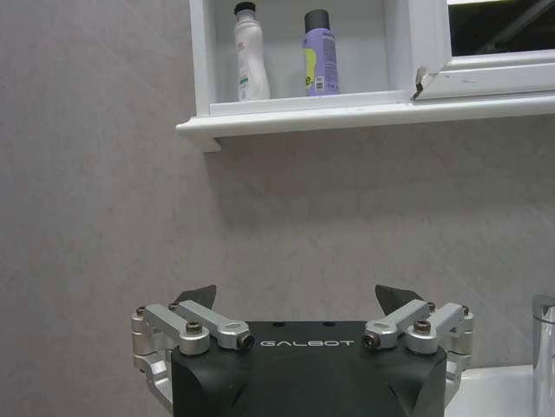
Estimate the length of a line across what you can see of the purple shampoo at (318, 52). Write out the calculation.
Actual size ≈ 4.2 cm
Edges: (305, 53), (336, 51)
Apparent size = √((336 - 305)² + (53 - 51)²) = 31 px
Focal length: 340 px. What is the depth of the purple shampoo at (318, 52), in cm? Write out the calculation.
Depth = focal length × actual size / apparent size = 340 × 4.2 / 31 = 46.1 cm
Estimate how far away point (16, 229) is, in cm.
55.1
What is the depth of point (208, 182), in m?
0.541
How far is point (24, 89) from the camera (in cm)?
55.4
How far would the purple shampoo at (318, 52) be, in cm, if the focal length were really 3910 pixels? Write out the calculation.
Depth = focal length × actual size / apparent size = 3910 × 4.2 / 31 = 529.7 cm
